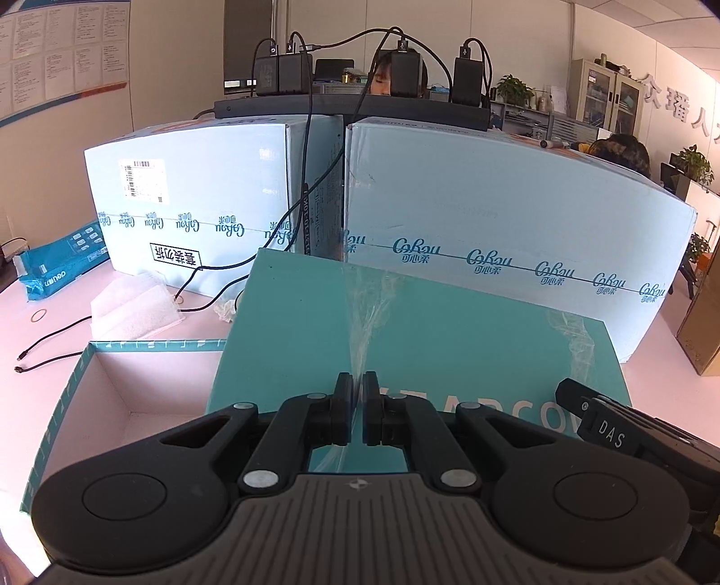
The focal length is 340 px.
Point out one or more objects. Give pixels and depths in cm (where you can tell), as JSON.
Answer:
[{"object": "open teal box", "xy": [68, 405]}, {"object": "thin black cable", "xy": [49, 360]}, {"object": "teal lid", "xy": [428, 338], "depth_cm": 19.3}, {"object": "blue packet", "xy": [59, 266]}]

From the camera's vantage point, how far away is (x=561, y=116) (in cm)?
255.7

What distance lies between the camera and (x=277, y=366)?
0.167 metres

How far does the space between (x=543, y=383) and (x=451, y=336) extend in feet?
0.232

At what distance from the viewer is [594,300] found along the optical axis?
1.180 ft

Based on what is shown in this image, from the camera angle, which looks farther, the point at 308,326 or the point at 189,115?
the point at 189,115

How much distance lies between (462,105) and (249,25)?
3.497 metres

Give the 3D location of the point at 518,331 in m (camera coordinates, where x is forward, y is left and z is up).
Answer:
(0.209, -0.108, -0.020)

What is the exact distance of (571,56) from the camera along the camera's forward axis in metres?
2.339

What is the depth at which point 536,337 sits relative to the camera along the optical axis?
0.688 feet

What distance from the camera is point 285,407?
94mm

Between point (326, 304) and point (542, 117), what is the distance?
3.678m

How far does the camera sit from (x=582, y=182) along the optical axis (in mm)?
286

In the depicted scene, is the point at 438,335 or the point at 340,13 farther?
the point at 340,13

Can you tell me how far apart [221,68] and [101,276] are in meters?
2.784

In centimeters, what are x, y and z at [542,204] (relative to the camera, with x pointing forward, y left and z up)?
(31.3, -19.8, 10.6)

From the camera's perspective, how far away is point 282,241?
409 millimetres

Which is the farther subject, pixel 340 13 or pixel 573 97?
pixel 340 13
